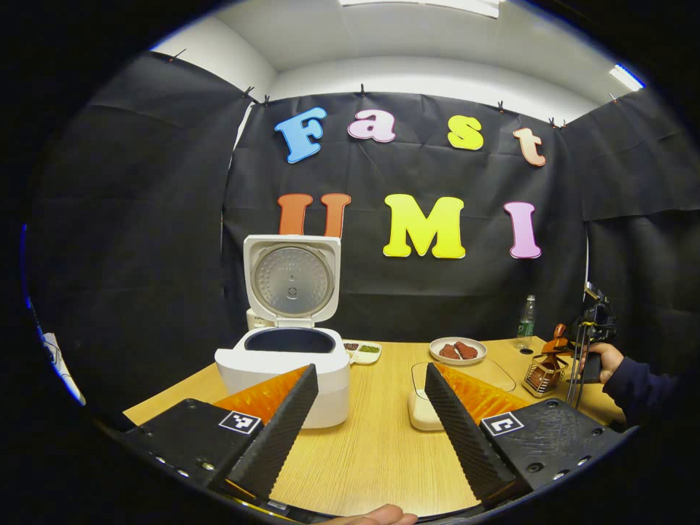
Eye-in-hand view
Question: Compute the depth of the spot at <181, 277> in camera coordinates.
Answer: 708 mm

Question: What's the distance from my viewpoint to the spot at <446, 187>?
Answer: 848 mm

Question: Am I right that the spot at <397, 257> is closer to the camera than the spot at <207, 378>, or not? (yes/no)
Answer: no

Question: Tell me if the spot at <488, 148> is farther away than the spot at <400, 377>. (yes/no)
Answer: yes

